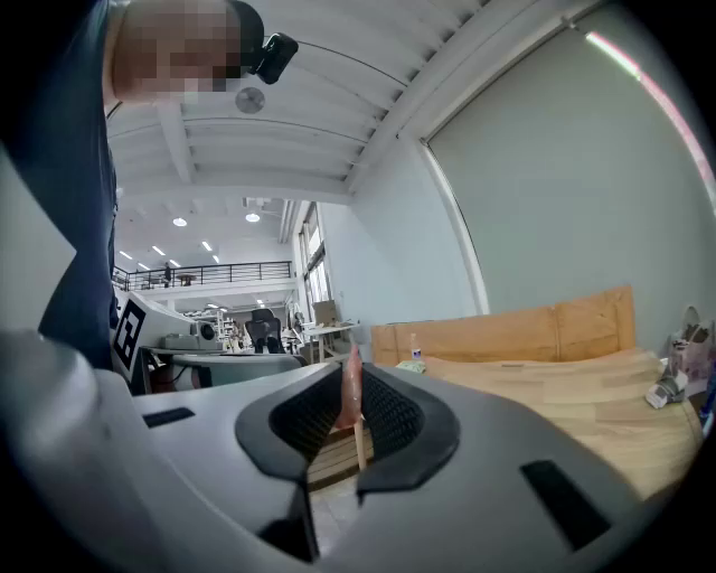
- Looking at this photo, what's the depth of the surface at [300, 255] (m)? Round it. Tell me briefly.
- Roughly 6.7 m from the viewpoint.
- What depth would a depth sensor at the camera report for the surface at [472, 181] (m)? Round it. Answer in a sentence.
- The depth is 1.0 m.
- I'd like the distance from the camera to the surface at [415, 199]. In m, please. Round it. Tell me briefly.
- About 1.3 m from the camera.
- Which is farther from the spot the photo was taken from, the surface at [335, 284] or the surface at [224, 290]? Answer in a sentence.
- The farther one is the surface at [224, 290].
